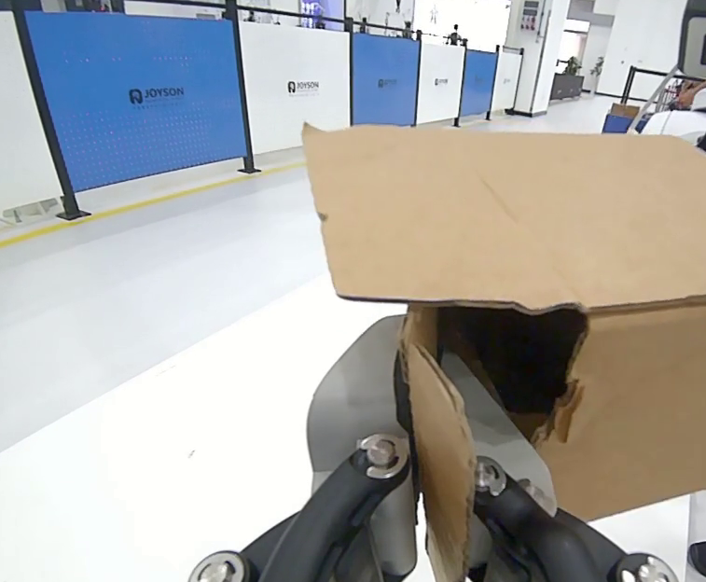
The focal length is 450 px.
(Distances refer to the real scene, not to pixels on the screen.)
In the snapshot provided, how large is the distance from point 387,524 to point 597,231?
7.7cm

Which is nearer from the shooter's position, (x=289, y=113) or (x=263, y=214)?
(x=263, y=214)

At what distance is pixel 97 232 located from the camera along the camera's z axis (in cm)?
269.7

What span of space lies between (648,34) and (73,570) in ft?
25.26

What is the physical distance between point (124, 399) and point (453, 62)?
18.009 ft

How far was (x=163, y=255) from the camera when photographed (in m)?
2.46

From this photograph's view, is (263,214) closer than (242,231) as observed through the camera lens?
No

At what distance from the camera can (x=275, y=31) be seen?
11.746 feet

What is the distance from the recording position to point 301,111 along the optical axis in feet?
13.04

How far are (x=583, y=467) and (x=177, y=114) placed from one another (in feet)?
11.34

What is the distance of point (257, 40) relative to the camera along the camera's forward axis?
350.4 cm

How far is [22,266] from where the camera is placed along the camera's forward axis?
231.5 cm

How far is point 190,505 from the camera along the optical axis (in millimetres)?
390

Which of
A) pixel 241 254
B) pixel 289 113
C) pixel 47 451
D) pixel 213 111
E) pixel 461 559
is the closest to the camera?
pixel 461 559

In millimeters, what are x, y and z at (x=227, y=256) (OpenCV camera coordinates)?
(-637, -171, 2469)

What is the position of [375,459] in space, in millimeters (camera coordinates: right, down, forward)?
(4, 34, 89)

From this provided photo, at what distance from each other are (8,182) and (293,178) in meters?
1.79

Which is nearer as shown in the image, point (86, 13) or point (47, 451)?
point (47, 451)

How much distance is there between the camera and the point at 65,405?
1.47 m

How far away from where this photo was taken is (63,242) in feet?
8.37

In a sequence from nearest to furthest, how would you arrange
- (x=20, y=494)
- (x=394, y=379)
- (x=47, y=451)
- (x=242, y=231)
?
(x=394, y=379) → (x=20, y=494) → (x=47, y=451) → (x=242, y=231)

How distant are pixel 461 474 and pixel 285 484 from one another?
1.213 feet

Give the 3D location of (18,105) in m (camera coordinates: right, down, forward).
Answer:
(-1.616, -0.891, 2.479)
